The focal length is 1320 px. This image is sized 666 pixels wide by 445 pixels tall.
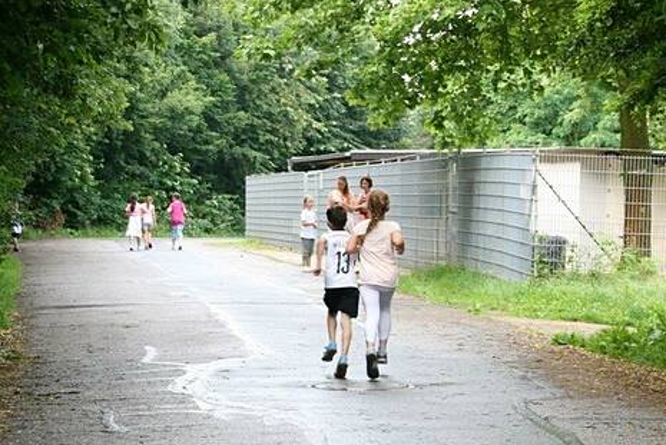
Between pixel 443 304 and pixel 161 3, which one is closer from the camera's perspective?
pixel 443 304

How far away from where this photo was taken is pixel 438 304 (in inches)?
822

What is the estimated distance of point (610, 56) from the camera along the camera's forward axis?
1425 cm

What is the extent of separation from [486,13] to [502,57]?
133 inches

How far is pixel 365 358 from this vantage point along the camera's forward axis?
41.1ft

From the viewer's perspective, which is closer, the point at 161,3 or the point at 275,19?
the point at 275,19

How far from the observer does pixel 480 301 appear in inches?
812

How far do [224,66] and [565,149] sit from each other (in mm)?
42365

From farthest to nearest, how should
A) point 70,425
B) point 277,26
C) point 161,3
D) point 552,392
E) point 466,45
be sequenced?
point 161,3
point 277,26
point 466,45
point 552,392
point 70,425

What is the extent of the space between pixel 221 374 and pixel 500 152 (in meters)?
12.6

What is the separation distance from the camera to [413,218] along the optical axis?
29.1 m

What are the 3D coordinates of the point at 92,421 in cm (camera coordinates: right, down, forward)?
(-174, 144, 957)

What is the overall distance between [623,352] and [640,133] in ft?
50.8

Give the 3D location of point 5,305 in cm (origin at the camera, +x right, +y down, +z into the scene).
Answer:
(-461, 117, 1861)

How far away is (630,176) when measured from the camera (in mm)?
23319

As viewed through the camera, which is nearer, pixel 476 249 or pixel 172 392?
pixel 172 392

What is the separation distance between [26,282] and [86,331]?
926cm

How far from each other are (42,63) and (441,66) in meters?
10.6

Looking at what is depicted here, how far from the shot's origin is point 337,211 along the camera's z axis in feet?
40.8

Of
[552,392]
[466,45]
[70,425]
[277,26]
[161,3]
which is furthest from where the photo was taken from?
[161,3]

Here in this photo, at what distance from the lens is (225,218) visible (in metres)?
64.9

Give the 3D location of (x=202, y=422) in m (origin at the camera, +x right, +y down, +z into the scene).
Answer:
(-0.93, 1.43, 9.44)

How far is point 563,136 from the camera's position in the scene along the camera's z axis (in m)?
58.7
